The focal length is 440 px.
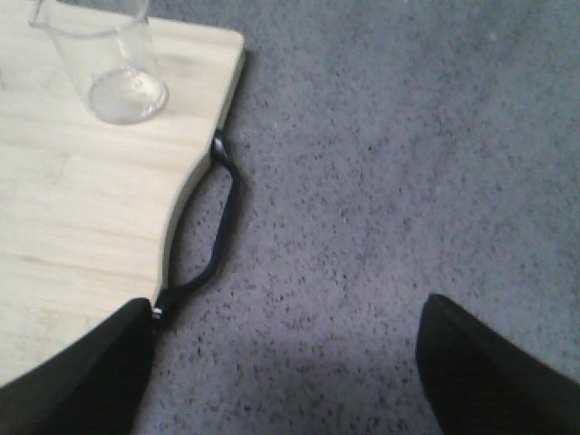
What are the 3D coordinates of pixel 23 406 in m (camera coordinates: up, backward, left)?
(-0.030, -0.068, 0.041)

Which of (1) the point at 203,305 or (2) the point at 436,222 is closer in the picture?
(1) the point at 203,305

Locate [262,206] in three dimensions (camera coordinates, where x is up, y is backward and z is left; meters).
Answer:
(0.001, -0.240, 0.017)

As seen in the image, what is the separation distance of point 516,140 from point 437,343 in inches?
8.50

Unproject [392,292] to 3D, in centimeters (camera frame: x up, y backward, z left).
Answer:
(-4.2, -21.9, -4.9)

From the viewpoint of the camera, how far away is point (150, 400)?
18.7 cm

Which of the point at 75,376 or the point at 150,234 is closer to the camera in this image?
the point at 75,376

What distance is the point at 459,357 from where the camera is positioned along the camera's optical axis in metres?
0.092

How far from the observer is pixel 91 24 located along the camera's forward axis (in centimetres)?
24.2

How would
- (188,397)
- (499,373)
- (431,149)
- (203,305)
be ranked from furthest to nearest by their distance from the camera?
(431,149), (203,305), (188,397), (499,373)

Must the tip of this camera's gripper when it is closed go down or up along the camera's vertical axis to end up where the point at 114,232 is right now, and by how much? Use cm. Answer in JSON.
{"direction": "up", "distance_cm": 2.0}

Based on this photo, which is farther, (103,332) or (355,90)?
(355,90)

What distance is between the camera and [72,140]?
9.14 inches

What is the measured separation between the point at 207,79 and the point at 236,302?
0.133 m

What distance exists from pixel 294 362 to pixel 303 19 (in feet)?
0.797

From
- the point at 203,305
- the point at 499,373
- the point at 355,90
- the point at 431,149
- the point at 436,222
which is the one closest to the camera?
the point at 499,373

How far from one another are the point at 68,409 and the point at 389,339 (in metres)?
0.160

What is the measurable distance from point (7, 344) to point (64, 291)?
28 millimetres

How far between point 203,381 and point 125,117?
5.61 inches

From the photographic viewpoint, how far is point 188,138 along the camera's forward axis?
0.238 m

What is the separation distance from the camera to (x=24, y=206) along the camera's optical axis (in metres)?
0.210

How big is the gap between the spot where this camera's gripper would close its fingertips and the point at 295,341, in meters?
0.091

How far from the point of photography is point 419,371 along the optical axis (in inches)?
4.56

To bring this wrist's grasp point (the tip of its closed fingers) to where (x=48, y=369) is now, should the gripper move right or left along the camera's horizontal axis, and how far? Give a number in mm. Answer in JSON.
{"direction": "left", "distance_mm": 44}

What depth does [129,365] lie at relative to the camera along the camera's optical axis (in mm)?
95

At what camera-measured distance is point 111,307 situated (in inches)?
7.38

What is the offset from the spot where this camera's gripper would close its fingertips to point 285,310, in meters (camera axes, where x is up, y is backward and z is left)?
(-0.017, -0.093, 0.004)
